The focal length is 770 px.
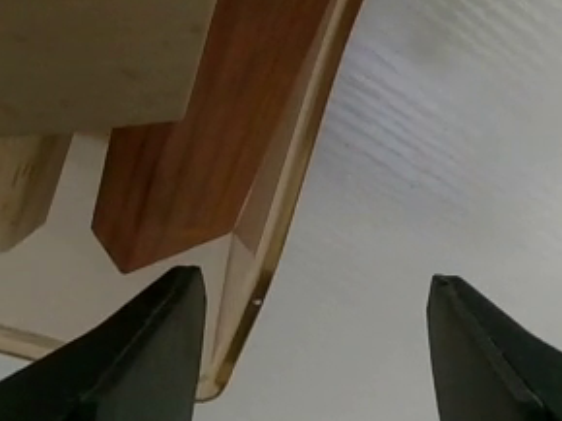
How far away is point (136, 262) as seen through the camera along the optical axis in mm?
162

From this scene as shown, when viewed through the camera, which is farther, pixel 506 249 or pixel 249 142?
pixel 506 249

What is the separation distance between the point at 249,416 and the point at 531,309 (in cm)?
10.1

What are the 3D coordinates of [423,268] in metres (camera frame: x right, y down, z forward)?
(0.039, 0.016, 0.210)

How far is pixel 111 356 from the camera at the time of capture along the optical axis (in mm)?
98

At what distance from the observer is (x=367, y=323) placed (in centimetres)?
22.5

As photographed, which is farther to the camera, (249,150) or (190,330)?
(249,150)

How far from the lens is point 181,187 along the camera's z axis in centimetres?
15.1

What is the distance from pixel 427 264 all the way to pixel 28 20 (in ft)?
0.466

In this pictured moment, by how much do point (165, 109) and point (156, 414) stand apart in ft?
0.140

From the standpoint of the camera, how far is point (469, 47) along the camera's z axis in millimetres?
166

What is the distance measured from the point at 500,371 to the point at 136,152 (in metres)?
0.080

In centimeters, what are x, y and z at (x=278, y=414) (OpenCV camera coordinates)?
(-0.1, 6.7, 25.6)

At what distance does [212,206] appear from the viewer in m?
0.162

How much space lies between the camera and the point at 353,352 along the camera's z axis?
0.234 metres

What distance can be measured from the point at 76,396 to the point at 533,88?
127mm

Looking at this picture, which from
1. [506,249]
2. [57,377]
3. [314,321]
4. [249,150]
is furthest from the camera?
[314,321]

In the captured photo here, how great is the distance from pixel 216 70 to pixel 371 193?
7.7cm

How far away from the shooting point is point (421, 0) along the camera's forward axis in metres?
0.160

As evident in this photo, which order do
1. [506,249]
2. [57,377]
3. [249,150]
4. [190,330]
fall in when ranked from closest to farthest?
[57,377] < [190,330] < [249,150] < [506,249]

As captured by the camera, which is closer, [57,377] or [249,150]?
[57,377]

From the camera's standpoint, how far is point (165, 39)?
102 mm

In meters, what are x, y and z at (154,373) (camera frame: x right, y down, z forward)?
(-0.017, 0.022, 0.105)
